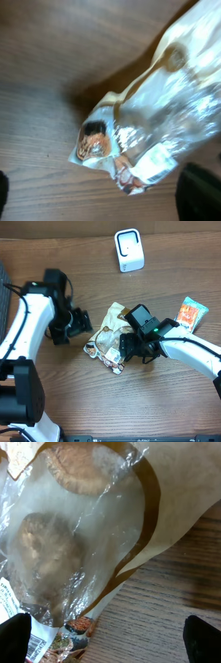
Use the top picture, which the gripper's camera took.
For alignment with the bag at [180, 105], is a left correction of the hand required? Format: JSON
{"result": false}
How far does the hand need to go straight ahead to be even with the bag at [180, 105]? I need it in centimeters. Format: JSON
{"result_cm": 8.8}
